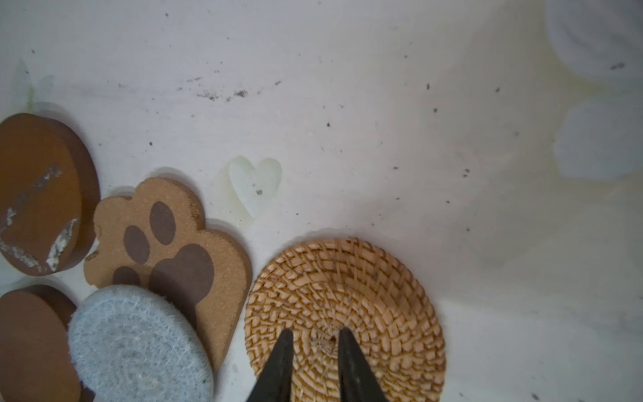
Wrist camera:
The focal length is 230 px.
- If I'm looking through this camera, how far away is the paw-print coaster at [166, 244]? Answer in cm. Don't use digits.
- Fourteen centimetres.
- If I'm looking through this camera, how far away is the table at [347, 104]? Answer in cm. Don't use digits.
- Eleven centimetres.
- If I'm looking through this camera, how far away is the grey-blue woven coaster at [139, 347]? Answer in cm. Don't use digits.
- Fourteen centimetres.
